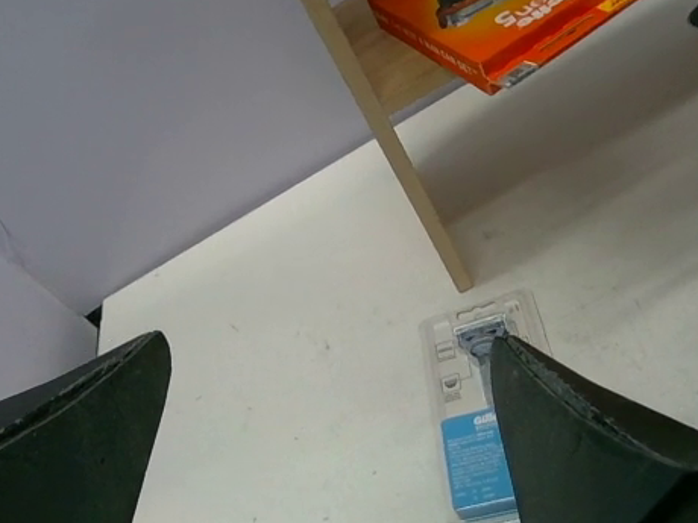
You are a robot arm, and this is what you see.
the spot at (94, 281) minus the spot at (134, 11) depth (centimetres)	19.6
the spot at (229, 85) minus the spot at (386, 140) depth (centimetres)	26.5
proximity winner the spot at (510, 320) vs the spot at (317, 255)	spot at (510, 320)
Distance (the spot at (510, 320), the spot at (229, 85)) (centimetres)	41.7
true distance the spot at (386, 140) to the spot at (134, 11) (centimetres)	35.5
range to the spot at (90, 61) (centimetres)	63.4
